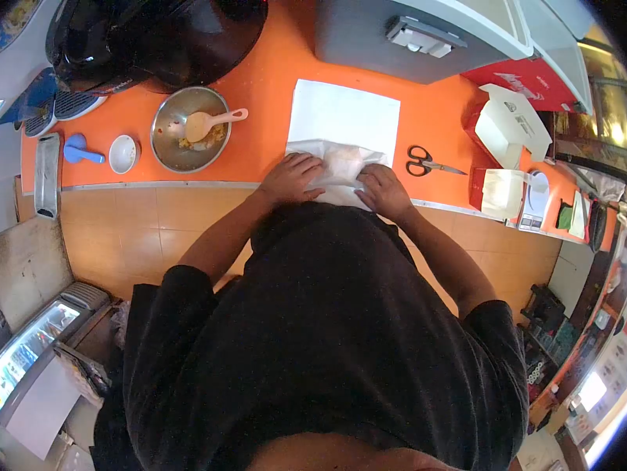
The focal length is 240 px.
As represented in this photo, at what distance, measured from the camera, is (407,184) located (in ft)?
1.807

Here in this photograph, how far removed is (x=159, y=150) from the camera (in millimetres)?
434

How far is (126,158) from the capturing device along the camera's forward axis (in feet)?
1.505

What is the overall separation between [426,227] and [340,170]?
0.216 m

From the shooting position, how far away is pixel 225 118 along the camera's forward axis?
0.420 meters

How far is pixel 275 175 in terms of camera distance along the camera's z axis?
47.1 centimetres

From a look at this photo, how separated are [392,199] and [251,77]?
423 millimetres

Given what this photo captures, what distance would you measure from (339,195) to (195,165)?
33.7 centimetres

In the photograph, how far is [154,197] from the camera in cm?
127.7

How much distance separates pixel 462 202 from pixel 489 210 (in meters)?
0.087

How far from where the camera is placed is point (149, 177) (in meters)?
0.503

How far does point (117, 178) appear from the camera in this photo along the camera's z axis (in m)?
0.496

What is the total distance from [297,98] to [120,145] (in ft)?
1.527

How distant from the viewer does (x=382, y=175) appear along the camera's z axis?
0.492 meters

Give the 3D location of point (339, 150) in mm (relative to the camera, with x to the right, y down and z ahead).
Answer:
(56, -178, 483)

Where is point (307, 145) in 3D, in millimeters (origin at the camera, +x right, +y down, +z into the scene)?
(-11, -199, 507)

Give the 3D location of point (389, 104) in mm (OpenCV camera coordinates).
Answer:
(184, -309, 489)
